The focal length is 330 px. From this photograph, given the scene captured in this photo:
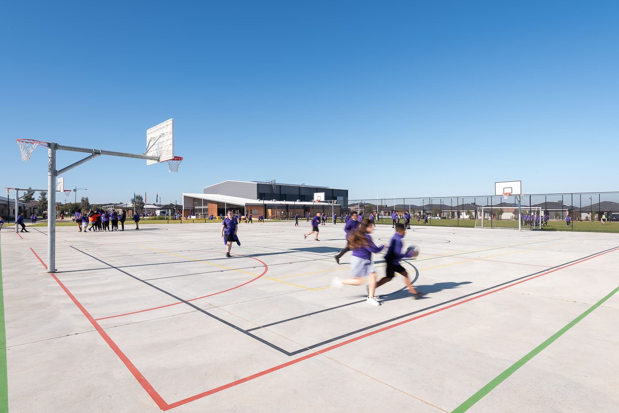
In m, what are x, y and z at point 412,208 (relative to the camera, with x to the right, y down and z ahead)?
(19.47, 0.29, 62.00)

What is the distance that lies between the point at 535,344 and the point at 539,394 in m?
1.52

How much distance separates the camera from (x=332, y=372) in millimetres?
4035

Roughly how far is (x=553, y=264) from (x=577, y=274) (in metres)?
1.92

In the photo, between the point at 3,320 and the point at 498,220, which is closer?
the point at 3,320

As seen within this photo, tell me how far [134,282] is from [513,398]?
9.03m

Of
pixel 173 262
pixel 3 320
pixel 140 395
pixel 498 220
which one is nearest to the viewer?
pixel 140 395

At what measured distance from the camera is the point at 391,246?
7.12 meters

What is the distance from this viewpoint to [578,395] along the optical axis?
356cm

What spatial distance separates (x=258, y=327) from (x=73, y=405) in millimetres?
2680

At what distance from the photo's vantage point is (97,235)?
26438 mm

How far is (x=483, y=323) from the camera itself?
5.78 m

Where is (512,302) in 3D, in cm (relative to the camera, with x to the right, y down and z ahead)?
(432, 205, 699)

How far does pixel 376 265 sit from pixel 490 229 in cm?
2762

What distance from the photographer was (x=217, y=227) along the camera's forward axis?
38781mm

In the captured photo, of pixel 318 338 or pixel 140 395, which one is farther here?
pixel 318 338

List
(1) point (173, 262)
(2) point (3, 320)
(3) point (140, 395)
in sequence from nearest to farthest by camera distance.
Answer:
(3) point (140, 395), (2) point (3, 320), (1) point (173, 262)

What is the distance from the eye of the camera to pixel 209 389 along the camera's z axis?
3.68 meters

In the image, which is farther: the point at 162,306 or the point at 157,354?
the point at 162,306

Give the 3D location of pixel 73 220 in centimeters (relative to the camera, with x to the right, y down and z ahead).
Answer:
(-4668, 276, 6506)

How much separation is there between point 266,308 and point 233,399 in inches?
124

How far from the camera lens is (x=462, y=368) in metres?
4.17

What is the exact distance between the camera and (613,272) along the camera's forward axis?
10.2 meters
